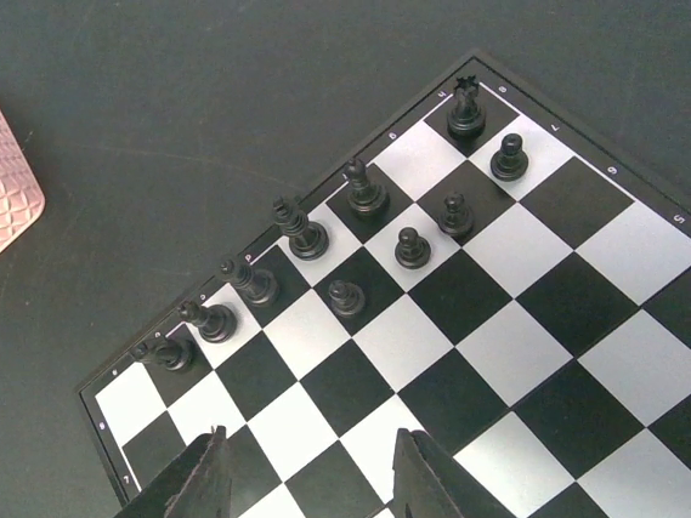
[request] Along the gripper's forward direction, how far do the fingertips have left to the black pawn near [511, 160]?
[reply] Around 138 mm to go.
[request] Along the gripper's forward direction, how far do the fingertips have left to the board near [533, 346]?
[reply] Around 90 mm to go.
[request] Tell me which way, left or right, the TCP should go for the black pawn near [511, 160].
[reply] Right.
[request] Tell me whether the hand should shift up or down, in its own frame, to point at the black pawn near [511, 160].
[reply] Move up.
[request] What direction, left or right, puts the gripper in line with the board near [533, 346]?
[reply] Looks like right.
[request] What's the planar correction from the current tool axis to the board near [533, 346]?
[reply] You'd move 90 mm to the right and 30 mm down.
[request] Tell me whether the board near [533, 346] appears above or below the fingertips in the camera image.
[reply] In the camera image, the board near [533, 346] is above the fingertips.
